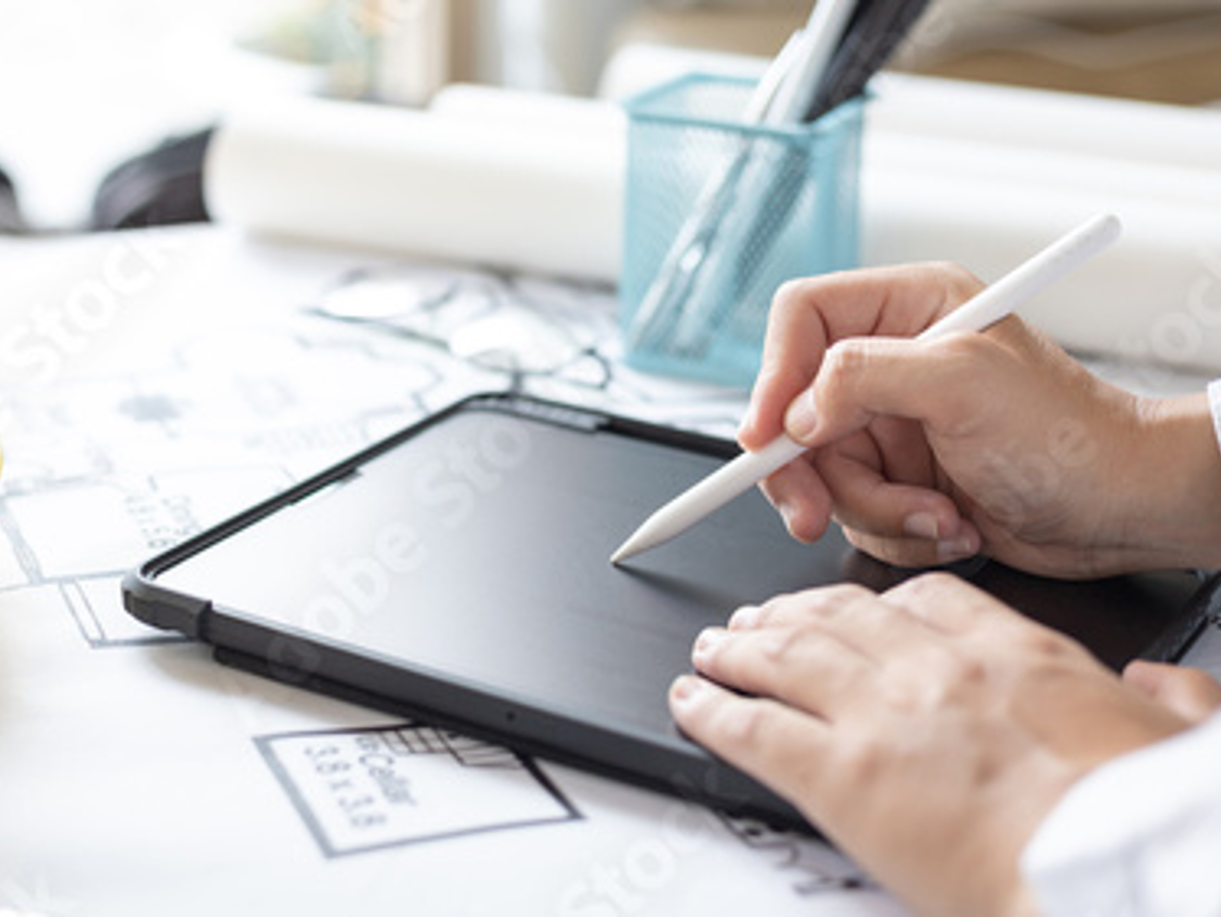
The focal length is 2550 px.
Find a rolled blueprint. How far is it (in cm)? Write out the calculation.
Pixel: (422, 184)
Endpoints: (207, 161), (621, 210)
Apparent size = sqrt((621 - 207)^2 + (210 - 161)^2) = 417 px
Real size ≈ 16.5 cm
Depth = focal length * real size / apparent size = 2550 * 16.5 / 417 = 100.9 cm
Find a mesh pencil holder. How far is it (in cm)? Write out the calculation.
Pixel: (726, 223)
Endpoints: (664, 373), (752, 83)
Apparent size = sqrt((752 - 664)^2 + (373 - 83)^2) = 303 px
Real size ≈ 10.5 cm
Depth = focal length * real size / apparent size = 2550 * 10.5 / 303 = 88.4 cm
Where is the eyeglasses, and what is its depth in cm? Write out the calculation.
Pixel: (481, 318)
Endpoints: (324, 292), (608, 360)
Apparent size = sqrt((608 - 324)^2 + (360 - 292)^2) = 292 px
Real size ≈ 10.9 cm
Depth = focal length * real size / apparent size = 2550 * 10.9 / 292 = 95.2 cm
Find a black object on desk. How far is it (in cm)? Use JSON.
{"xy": [546, 602], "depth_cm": 68.5}
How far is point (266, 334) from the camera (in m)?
0.93
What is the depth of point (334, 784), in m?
0.64
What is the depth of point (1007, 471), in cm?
69.8
